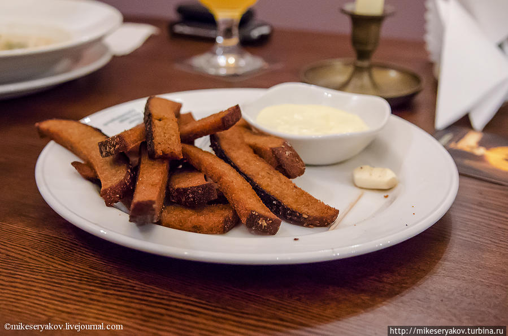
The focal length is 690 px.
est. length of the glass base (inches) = 3.0
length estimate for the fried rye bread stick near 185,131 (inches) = 3.3
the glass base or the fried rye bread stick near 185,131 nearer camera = fried rye bread stick
